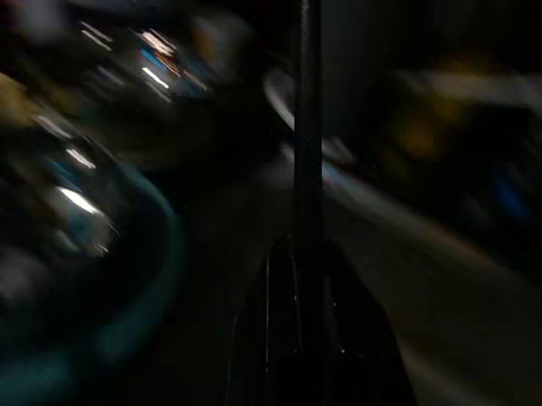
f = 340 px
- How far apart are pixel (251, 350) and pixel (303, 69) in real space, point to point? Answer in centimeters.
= 7.0
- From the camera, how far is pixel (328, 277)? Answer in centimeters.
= 8.1
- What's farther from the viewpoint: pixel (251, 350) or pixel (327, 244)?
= pixel (327, 244)
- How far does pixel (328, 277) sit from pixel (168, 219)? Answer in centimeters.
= 19.2
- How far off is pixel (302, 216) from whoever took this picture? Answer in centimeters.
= 9.2
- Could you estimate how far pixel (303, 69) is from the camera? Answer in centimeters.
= 9.1
